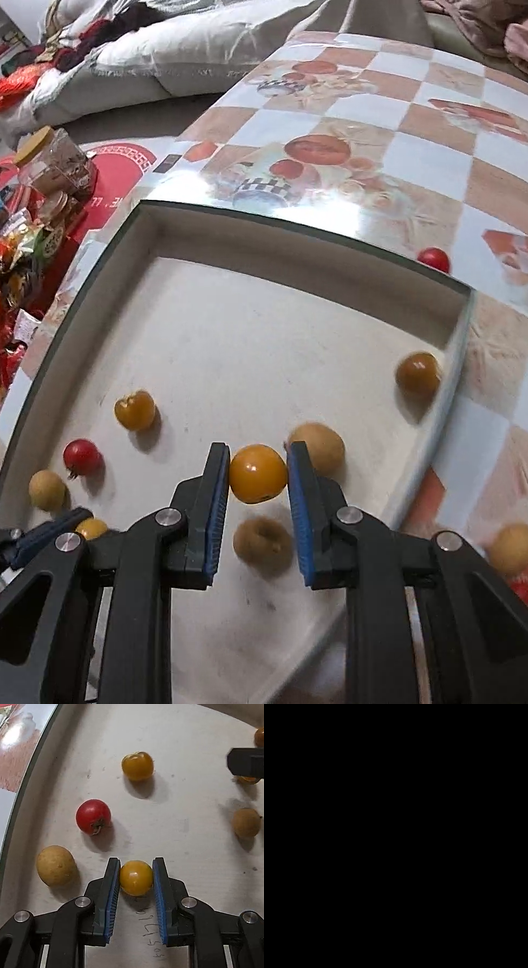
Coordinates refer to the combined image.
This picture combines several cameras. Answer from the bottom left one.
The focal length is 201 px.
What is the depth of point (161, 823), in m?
0.144
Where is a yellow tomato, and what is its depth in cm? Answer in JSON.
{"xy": [136, 878], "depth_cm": 10.8}
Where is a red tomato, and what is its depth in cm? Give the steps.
Position in the image: (93, 815)
Opposite edges: (77, 827), (107, 806)
Span in pixels = √((107 - 77)² + (827 - 806)²) = 37 px
Physical span ≈ 2.3 cm
Distance = focal length · physical span / span in pixels = 201 · 2.3 / 37 = 12.5 cm
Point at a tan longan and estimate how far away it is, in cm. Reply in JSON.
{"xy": [55, 865], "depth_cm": 10.7}
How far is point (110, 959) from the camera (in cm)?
11.4
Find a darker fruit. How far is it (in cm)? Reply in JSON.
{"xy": [263, 737], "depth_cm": 16.7}
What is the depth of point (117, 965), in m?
0.113
